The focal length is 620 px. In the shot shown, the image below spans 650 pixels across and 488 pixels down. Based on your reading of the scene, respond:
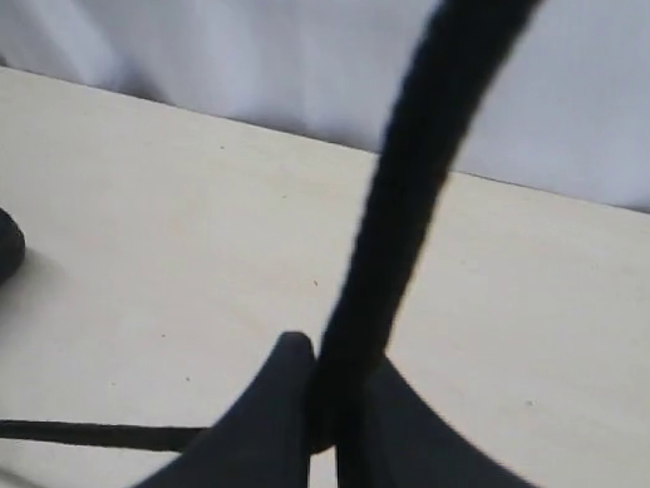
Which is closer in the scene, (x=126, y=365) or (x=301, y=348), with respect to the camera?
(x=301, y=348)

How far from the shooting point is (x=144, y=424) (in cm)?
35.3

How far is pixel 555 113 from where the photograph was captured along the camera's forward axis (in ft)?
1.336

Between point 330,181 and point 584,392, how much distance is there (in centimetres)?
22.0

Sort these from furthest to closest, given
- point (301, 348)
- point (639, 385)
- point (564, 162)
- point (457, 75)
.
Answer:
point (564, 162), point (639, 385), point (301, 348), point (457, 75)

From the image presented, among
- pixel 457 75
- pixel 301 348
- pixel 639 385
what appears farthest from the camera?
pixel 639 385

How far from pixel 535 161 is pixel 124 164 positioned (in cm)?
30.9

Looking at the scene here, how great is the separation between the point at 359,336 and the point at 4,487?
1.053ft

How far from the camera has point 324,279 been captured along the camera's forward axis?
1.347ft

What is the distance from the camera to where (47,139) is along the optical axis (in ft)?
1.650

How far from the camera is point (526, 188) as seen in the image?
45.5 centimetres

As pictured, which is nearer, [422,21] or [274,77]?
[422,21]

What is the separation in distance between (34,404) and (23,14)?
0.329 m

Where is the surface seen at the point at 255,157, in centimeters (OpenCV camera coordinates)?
(-5.5, -6.8, 48.2)

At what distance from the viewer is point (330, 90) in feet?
1.502

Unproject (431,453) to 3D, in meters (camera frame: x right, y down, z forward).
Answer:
(0.012, 0.025, 0.074)

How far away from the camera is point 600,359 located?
1.224 ft

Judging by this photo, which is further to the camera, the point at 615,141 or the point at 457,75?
the point at 615,141

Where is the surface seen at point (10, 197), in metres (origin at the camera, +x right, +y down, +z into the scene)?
(-0.237, -0.035, 0.463)

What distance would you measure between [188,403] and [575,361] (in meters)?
0.228

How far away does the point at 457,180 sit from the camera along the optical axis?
462 mm

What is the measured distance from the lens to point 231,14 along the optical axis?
432 millimetres

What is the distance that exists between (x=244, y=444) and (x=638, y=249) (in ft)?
1.341
